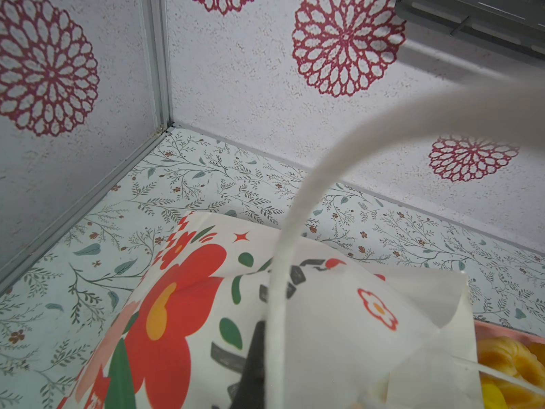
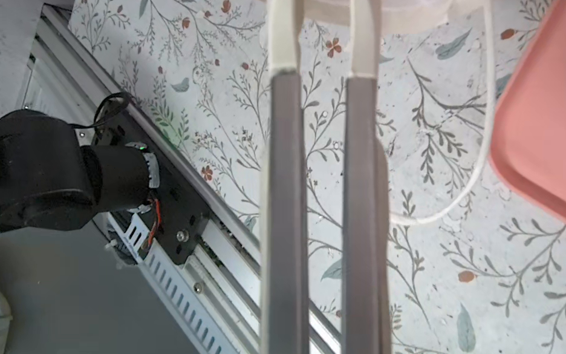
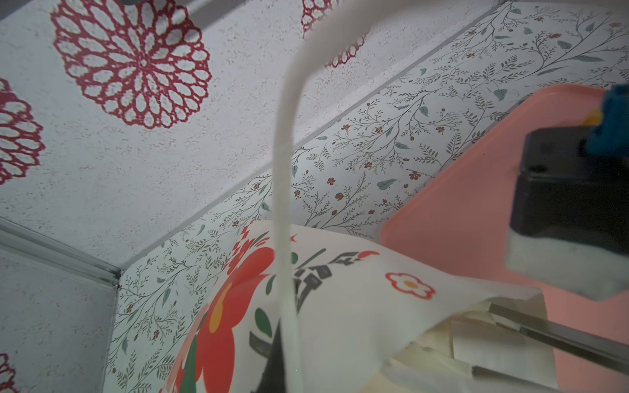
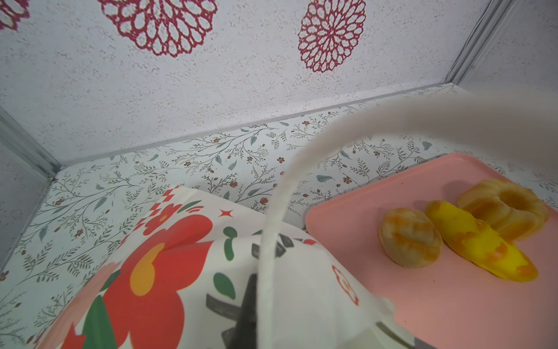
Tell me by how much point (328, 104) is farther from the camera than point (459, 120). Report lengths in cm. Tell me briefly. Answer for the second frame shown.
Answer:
Approximately 6 cm.
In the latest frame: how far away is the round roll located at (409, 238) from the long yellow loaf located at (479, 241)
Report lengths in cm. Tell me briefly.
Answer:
roughly 9 cm
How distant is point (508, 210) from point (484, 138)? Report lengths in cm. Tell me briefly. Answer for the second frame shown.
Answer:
I'd say 5 cm.
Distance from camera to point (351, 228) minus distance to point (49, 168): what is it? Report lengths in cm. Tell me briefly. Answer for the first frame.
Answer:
Point (351, 228) is 13 cm farther back.
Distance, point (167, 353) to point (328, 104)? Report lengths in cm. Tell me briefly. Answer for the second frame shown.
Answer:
Approximately 31 cm.
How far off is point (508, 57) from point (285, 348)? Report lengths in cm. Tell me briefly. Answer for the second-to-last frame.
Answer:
63 cm or so.
